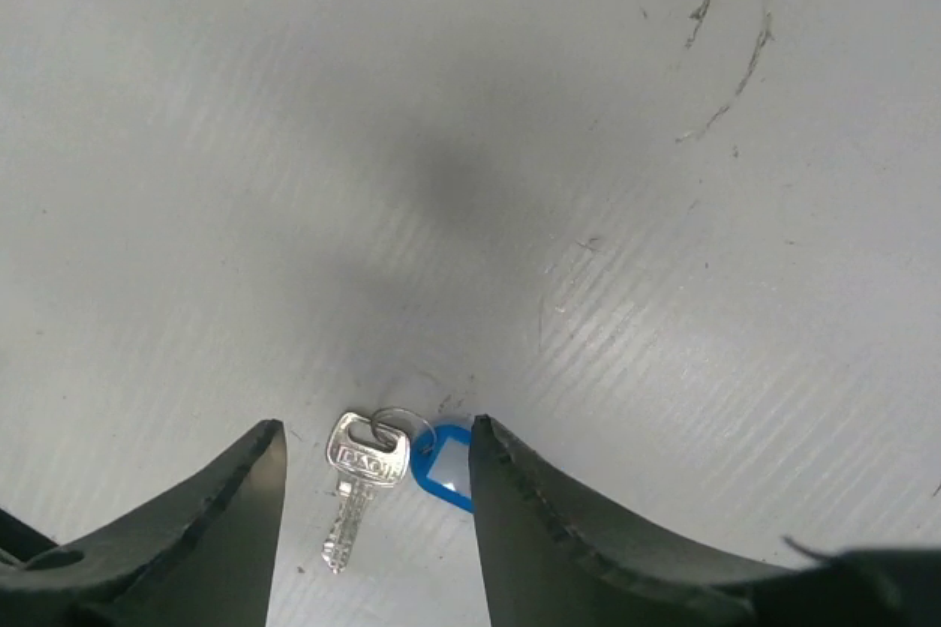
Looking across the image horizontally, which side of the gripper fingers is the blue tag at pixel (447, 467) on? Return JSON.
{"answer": "right"}
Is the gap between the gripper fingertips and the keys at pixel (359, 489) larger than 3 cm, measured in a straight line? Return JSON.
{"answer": true}
